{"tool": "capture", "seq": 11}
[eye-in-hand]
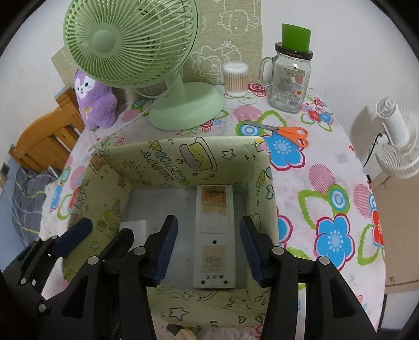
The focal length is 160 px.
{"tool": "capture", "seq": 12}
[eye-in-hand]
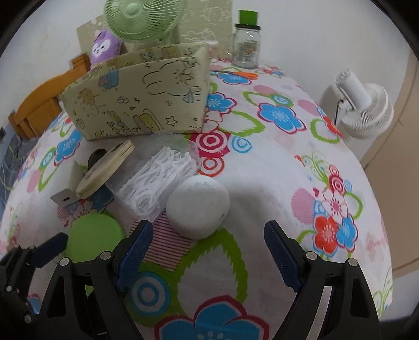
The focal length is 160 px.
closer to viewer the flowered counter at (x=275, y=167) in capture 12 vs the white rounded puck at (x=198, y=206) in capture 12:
The white rounded puck.
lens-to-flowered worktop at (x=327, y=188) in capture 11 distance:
20.1 cm.
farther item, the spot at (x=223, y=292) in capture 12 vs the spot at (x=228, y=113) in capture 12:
The spot at (x=228, y=113) in capture 12.
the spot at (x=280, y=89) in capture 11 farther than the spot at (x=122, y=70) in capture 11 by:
9.8 cm.
